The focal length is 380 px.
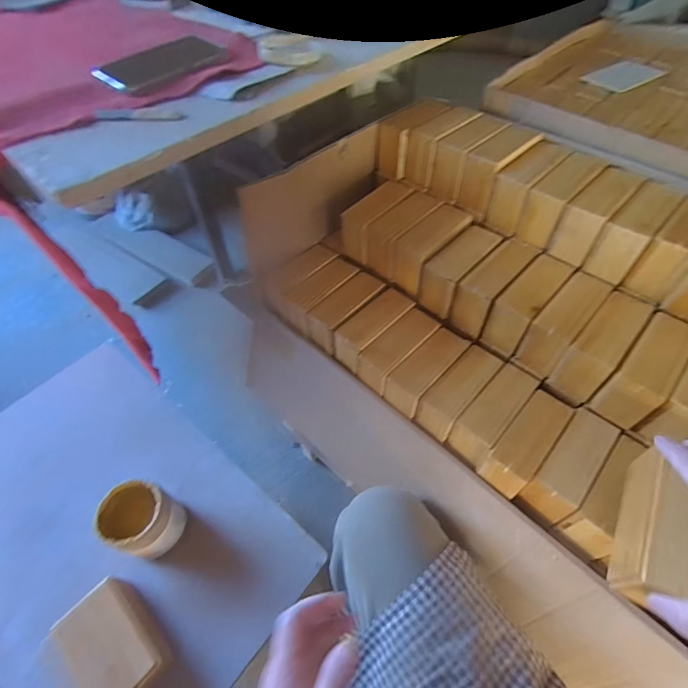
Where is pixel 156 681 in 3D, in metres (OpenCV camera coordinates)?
(-0.215, 0.387, 0.438)

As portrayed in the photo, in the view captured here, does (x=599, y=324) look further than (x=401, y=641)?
Yes

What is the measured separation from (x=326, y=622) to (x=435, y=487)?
226mm

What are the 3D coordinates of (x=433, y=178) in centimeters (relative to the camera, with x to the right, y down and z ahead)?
(14.2, -26.2, 60.4)

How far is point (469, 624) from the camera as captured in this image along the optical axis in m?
0.405

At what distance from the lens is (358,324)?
1.800 ft

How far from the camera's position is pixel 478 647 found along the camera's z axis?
39.8 centimetres

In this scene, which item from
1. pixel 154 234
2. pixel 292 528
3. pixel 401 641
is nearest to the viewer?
pixel 401 641

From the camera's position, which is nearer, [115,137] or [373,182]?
[115,137]

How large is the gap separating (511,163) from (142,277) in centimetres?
129.5

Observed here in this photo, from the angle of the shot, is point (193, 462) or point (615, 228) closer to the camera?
point (615, 228)

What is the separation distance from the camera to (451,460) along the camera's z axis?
48.5 cm

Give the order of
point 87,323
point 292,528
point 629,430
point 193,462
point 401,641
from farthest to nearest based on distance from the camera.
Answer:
1. point 87,323
2. point 193,462
3. point 292,528
4. point 629,430
5. point 401,641

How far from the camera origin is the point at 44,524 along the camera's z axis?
22.75 inches

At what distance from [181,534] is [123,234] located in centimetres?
136.5

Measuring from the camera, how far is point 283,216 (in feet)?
1.799

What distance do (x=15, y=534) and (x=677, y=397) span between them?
88.7 cm

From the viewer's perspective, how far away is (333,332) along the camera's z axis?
21.44 inches

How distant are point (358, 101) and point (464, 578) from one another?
805 mm

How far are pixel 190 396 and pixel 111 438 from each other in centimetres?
54.7

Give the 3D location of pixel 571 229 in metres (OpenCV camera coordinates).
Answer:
(0.294, -0.148, 0.492)

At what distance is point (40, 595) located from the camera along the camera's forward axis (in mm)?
518

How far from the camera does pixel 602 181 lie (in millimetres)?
508
